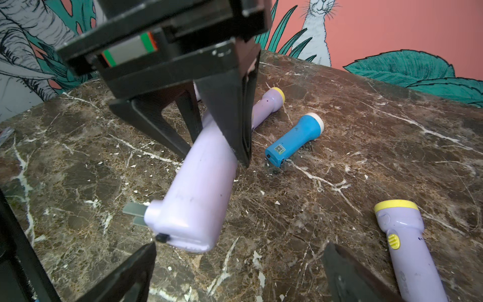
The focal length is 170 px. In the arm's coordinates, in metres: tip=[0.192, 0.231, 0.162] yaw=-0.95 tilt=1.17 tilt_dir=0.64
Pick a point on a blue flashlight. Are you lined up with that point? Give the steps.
Blue flashlight: pixel (295, 138)
Where the gripper would land, going straight down: (245, 284)
Offset right in the image ≈ 0.095 m
Offset up in the image ≈ 0.196 m
Image right, in the arm's axes = (cos(yaw), sin(yaw)) = (cos(-0.95), sin(-0.95)) = (0.582, -0.813)
Image up, in the arm's axes = (-sin(yaw), cos(yaw)) = (0.813, 0.582)
Move = offset right * image right + offset up * image up = 0.095 * (0.582, -0.813) + 0.196 * (0.813, 0.582) = (0.215, 0.037) m
New position = tip + move = (0.192, 0.231) + (0.215, 0.037) = (0.407, 0.268) m
Distance to move = sqrt(0.215^2 + 0.037^2) = 0.218 m
Lined up (within 0.02 m)? 0.218 >= 0.02, so no
